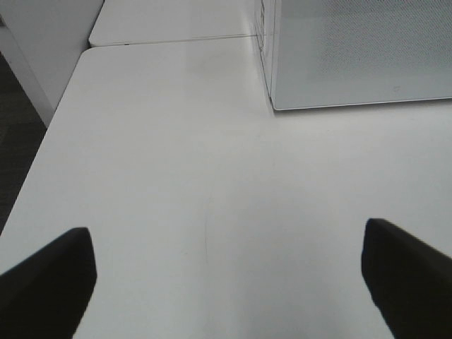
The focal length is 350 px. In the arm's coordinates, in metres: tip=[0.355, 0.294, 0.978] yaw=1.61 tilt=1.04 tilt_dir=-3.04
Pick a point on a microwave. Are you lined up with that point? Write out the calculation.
Microwave: at (332, 52)
Going straight down, the gripper lands: below the picture
Offset right in the picture ≈ 0.125 m
Offset up in the picture ≈ 0.327 m
Picture right, in the arm's axes = (cos(yaw), sin(yaw)) = (cos(1.61), sin(1.61)) = (-0.039, 0.999)
Picture up, in the arm's axes = (-sin(yaw), cos(yaw)) = (-0.999, -0.039)
Move = offset right × picture right + offset up × picture up = 0.125 × (-0.039, 0.999) + 0.327 × (-0.999, -0.039) = (-0.332, 0.112) m
Goal = tip + move = (0.355, 0.294) + (-0.332, 0.112) = (0.023, 0.406) m
Length of the move = √((-0.332)² + 0.112²) = 0.350 m
Lined up (within 0.02 m)? 0.350 ≥ 0.02, so no
